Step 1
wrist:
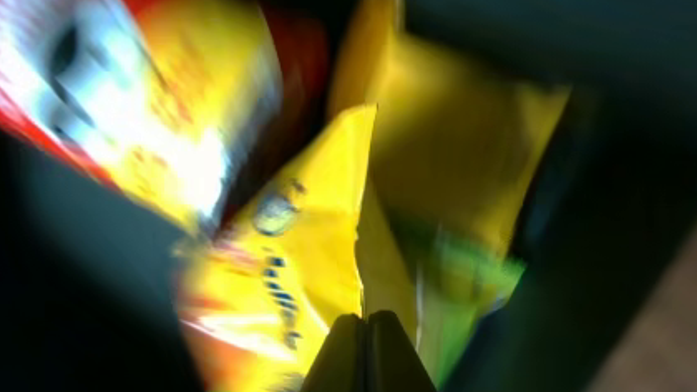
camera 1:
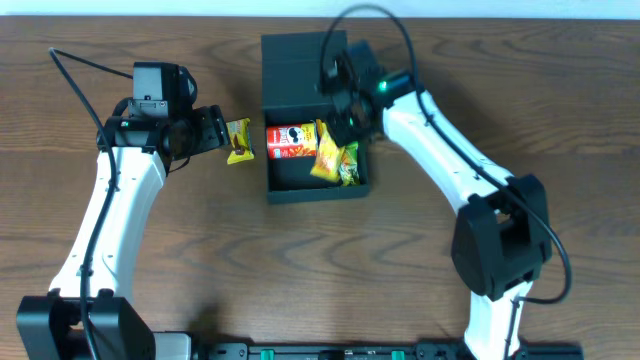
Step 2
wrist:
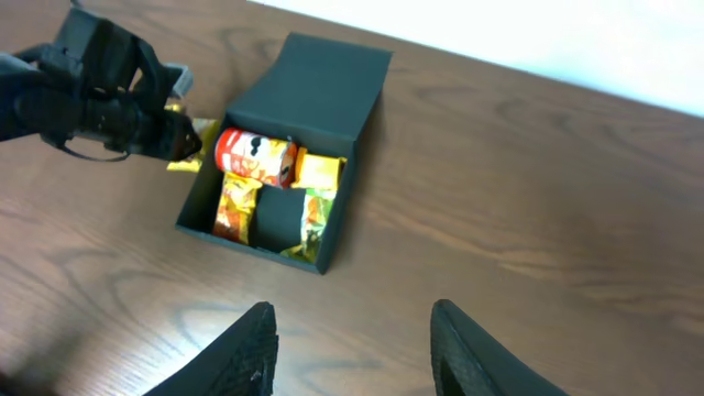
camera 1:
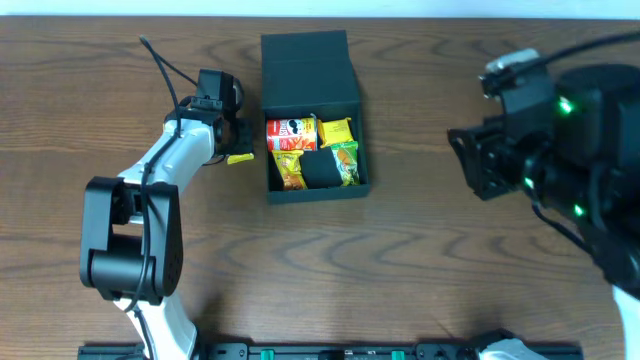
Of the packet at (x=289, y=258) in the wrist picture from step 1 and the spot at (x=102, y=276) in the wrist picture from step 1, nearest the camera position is the packet at (x=289, y=258) in the wrist picture from step 1.
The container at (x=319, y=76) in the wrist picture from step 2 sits 24 inches from the camera.
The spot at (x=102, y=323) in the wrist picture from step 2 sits 20 inches from the camera.
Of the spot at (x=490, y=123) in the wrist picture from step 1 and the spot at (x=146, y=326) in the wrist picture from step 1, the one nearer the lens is the spot at (x=490, y=123) in the wrist picture from step 1.
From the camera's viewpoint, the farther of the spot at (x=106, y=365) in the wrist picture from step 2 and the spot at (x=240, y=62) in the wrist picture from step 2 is the spot at (x=240, y=62) in the wrist picture from step 2.
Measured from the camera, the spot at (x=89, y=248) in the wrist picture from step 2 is 21 inches away.
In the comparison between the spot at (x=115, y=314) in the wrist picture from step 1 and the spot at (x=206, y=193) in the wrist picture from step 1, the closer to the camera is the spot at (x=206, y=193) in the wrist picture from step 1.
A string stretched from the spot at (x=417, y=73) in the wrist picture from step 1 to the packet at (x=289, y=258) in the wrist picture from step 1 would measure 3 inches.
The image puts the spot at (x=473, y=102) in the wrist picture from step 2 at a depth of 24 inches.
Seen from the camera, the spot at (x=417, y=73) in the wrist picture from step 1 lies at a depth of 6 inches.
